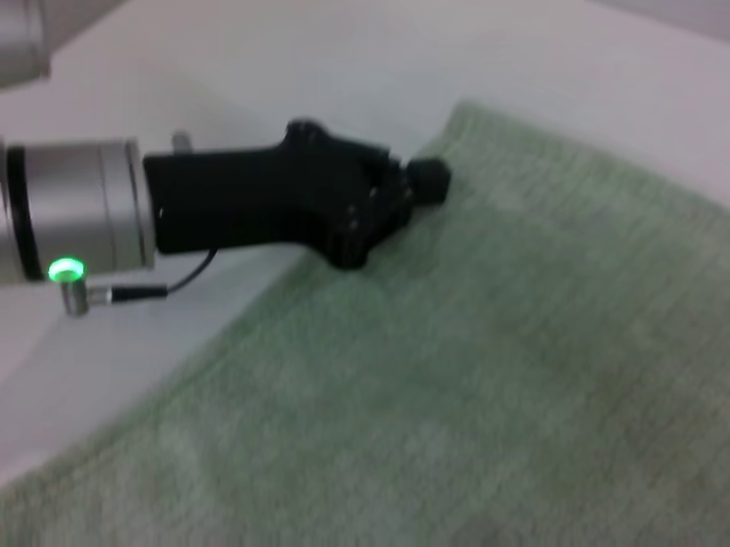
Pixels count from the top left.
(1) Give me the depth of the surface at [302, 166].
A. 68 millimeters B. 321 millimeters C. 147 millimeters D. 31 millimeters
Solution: B
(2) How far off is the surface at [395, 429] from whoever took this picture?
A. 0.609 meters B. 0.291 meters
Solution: B
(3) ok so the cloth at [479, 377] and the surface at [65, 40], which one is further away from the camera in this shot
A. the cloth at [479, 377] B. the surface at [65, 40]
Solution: B
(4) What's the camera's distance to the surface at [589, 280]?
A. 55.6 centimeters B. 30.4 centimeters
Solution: B
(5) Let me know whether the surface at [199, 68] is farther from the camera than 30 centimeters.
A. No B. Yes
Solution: B
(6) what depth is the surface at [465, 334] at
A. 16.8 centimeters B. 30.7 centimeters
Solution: B
